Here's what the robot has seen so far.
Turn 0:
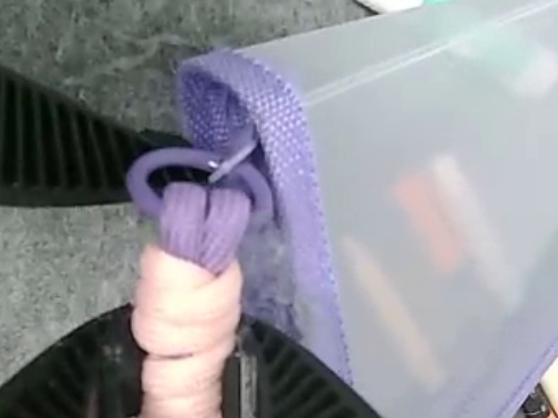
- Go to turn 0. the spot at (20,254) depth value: 0.240 meters.
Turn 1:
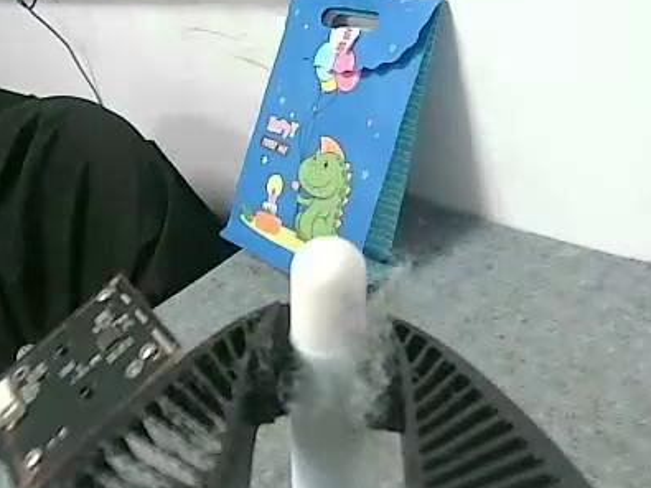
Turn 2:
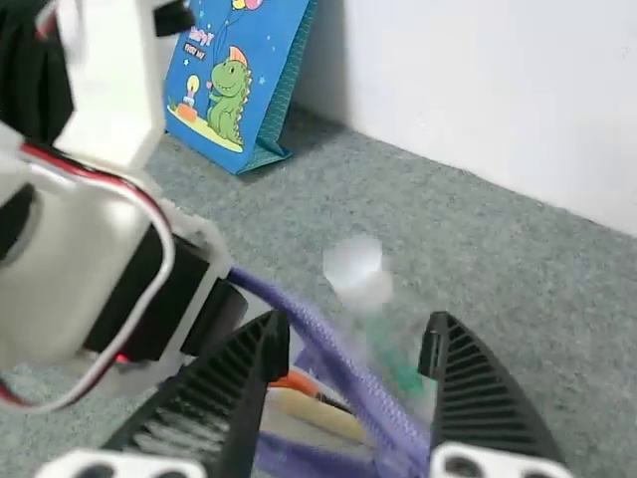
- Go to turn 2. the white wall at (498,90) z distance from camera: 0.424 meters.
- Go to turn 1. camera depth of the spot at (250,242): 0.771 meters.
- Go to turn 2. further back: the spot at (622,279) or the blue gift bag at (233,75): The blue gift bag at (233,75).
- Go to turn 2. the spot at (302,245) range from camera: 0.445 meters.
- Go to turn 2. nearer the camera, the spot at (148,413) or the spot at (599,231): The spot at (148,413).
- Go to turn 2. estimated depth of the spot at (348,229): 0.454 meters.
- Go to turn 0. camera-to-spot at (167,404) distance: 0.120 meters.
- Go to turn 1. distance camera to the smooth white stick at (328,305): 0.117 meters.
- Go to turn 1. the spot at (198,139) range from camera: 1.019 meters.
